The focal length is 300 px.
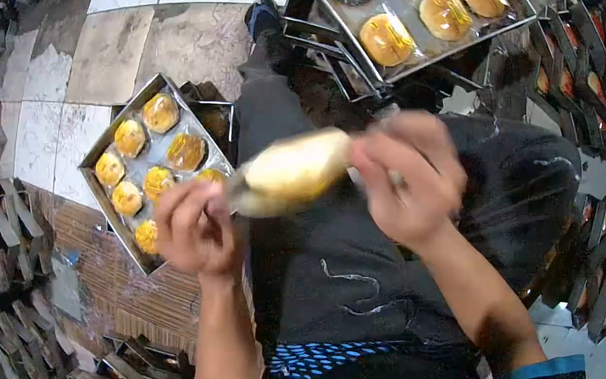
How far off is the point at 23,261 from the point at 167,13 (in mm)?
1199

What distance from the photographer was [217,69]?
2.813ft

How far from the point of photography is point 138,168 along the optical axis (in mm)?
765

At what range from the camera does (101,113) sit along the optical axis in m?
0.92

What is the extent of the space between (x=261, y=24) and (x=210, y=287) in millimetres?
696

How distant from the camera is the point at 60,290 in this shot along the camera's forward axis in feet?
3.51

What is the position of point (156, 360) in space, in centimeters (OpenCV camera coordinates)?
(-58.5, 69.9, 96.1)

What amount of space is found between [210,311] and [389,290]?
0.727 ft

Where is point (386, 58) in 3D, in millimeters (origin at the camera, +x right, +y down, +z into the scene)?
(144, -220, 451)

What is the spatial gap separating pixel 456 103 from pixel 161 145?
0.92 meters

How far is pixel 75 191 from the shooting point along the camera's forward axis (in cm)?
97.6

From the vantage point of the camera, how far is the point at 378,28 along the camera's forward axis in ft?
1.44

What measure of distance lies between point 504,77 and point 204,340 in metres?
1.07

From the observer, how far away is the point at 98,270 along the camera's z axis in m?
1.01

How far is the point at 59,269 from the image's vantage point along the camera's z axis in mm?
1046

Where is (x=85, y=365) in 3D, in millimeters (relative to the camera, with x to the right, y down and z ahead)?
(-1200, 983, 1112)

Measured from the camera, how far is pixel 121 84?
35.54 inches
